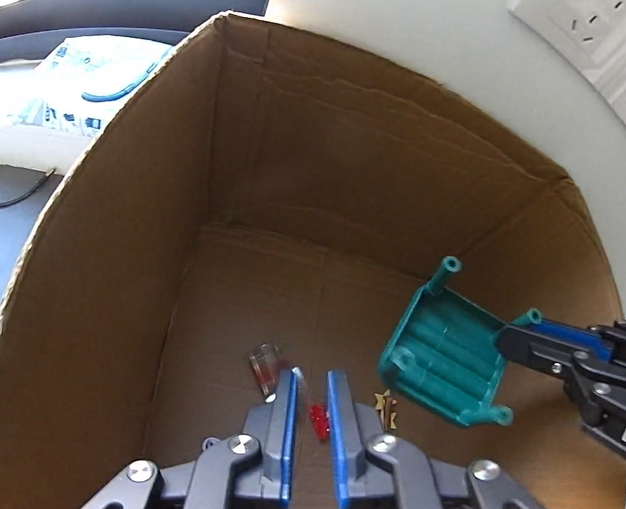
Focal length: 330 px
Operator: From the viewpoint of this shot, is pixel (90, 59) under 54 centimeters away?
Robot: yep
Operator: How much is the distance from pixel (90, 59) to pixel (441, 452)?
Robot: About 531 millimeters, straight-line.
